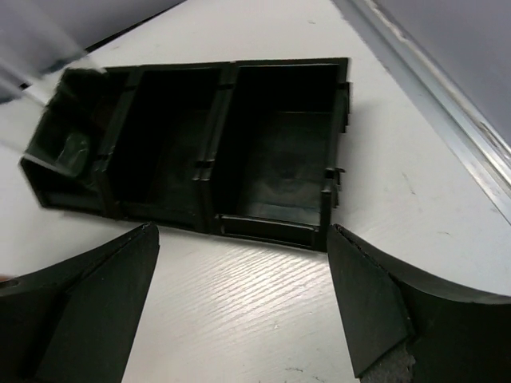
does the black tray near [217, 148] fall within 9 cm of gripper tips
Write 1 for yes and 0 for no.
0
